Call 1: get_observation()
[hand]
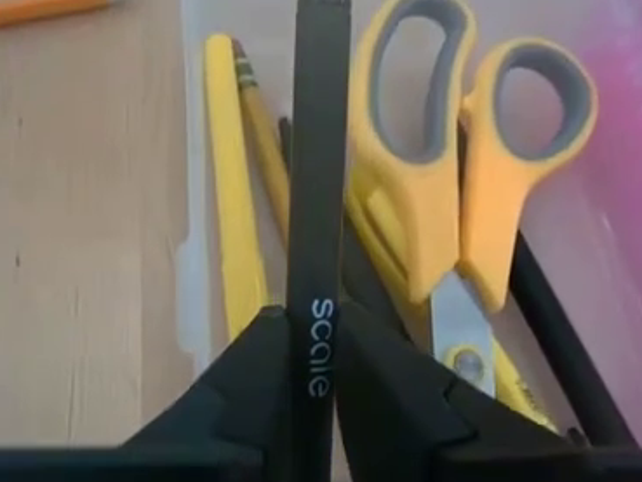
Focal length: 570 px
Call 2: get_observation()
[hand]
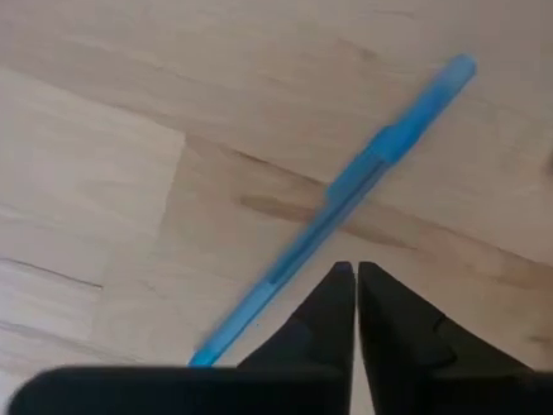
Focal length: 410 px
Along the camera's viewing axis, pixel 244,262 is 0.156 m out.
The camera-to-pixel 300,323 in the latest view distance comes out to 0.068 m.
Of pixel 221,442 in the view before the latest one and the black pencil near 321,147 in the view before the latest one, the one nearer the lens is pixel 221,442 in the view before the latest one.
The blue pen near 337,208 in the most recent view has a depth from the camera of 0.146 m.
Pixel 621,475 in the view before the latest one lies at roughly 0.038 m from the camera.
